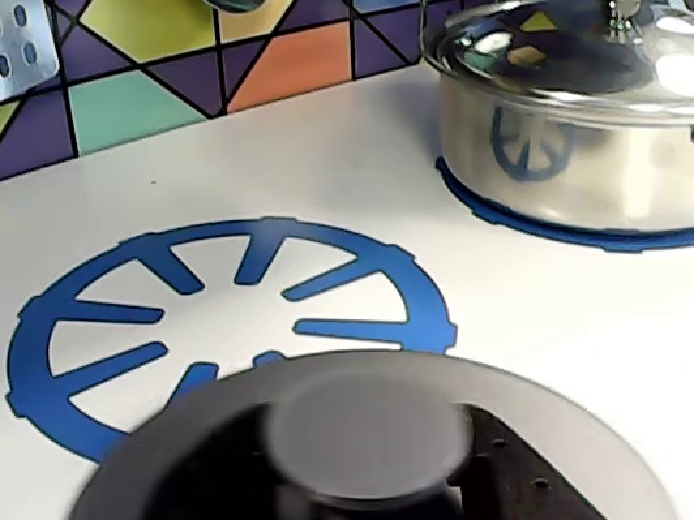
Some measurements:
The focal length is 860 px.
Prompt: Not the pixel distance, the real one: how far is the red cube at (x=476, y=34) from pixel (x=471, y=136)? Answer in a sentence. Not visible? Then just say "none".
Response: none

Prompt: Quick one: depth of pixel (x=624, y=42)? Answer in a sentence.
Response: From the viewpoint of this photo, pixel (x=624, y=42) is 218 mm away.

Prompt: Could you check if the steel pot at (x=598, y=121) is closer to the camera than 400 mm? Yes or no? Not visible? Then just say "none".
Response: Yes.

